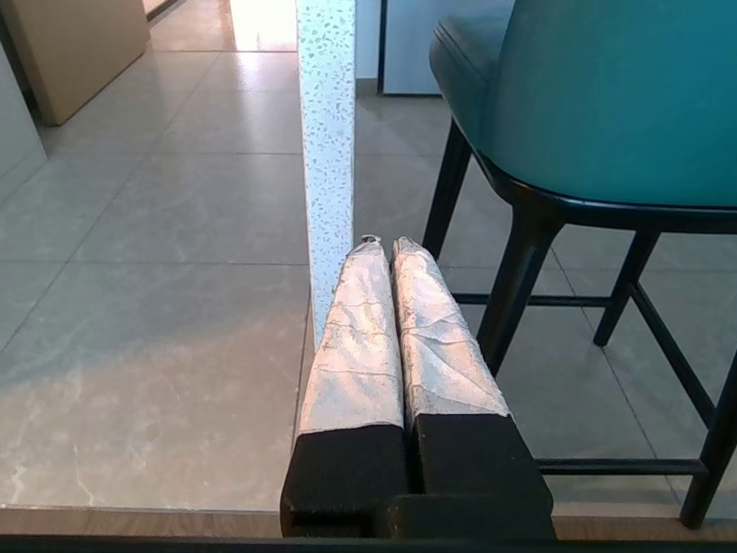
[request] If I'm looking through this camera, how far away is the spot at (x=88, y=89)? (in cm)
[reply] 203.7 centimeters
[request] If I'm looking through this camera, how far away is the spot at (x=655, y=276)? (in cm)
[reply] 125.6 centimeters
[request] If I'm looking through this camera, how far away is the floor tiles at (x=82, y=307)? (in cm)
[reply] 109.2 centimeters
[request] If I'm looking through this camera, how far away is the spot at (x=497, y=289)? (in cm)
[reply] 53.9 centimeters
[request] If I'm looking through this camera, how far away is the spot at (x=395, y=229)? (in cm)
[reply] 137.5 centimeters
[request] If I'm looking through this camera, how far away is the spot at (x=536, y=118)? (in cm)
[reply] 38.6 centimeters
[request] Checking: how far is the spot at (x=47, y=501) from my camera right now? (in cm)
[reply] 75.2 centimeters
